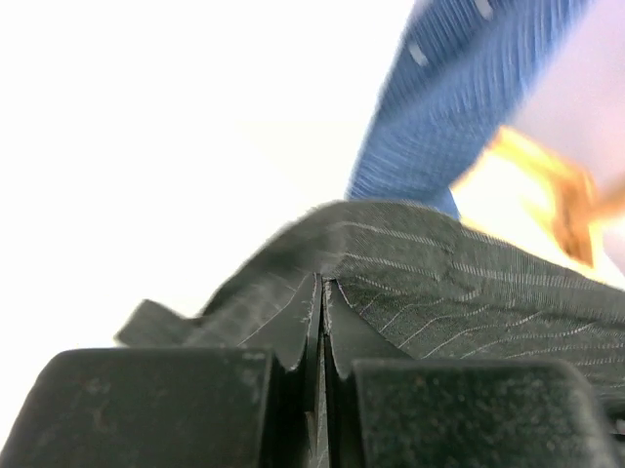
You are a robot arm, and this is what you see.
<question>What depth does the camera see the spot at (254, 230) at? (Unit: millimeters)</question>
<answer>Somewhere near 457mm.</answer>
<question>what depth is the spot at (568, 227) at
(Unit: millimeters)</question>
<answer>Depth: 632mm.</answer>
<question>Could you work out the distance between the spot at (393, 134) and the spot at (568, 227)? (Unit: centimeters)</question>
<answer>Roughly 45.2cm in a straight line.</answer>
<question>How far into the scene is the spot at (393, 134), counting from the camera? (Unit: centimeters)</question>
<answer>Approximately 35.9cm.</answer>
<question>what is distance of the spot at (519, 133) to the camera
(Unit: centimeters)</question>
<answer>Close to 75.1cm.</answer>
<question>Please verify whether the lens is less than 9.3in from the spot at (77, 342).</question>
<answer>Nope.</answer>
